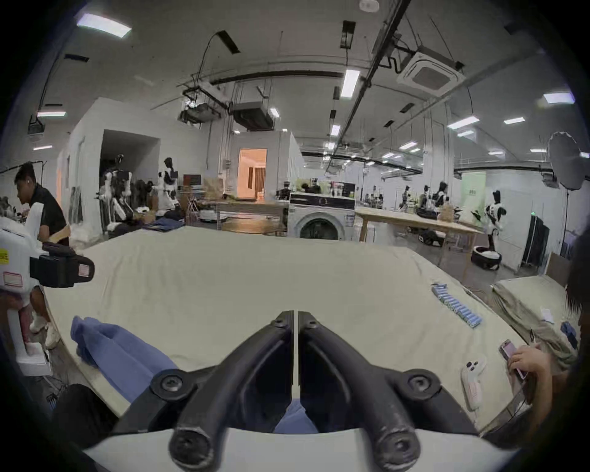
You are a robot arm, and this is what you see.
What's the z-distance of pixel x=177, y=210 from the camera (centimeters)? 333.7 cm
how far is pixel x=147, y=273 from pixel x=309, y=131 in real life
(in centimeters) 944.4 cm
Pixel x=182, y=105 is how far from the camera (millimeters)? 4069 mm
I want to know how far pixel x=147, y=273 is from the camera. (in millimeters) 480 mm
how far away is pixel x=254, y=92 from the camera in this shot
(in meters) 5.730 m
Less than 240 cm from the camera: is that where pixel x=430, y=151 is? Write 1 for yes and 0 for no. 0
